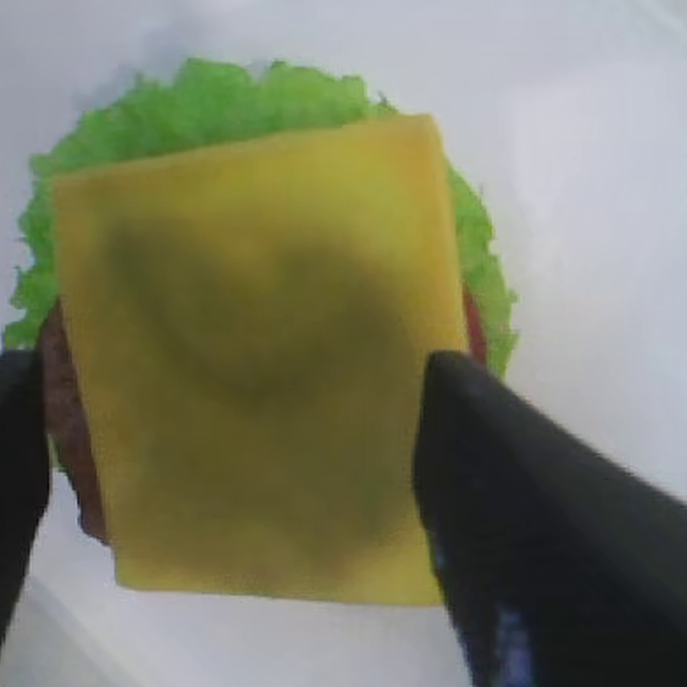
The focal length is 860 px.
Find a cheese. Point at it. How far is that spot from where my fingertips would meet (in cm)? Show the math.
Where the fingertips would meet: pixel (231, 414), depth ≈ 12.2 cm
Cheese: pixel (266, 354), depth ≈ 16.9 cm
Ahead = object depth − fingertip depth = 16.9 − 12.2 = 4.7 cm
Right of the fingertips ≈ 0.7 cm
Down from the fingertips ≈ -0.2 cm
Straight-line distance = √(ahead² + right² + down²) = √(4.7² + 0.7² + (-0.2)²) = 4.8 cm
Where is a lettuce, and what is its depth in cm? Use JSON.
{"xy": [246, 90], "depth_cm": 19.3}
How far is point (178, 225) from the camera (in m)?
0.172
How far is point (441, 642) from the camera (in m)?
0.208
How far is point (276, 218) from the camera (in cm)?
16.4
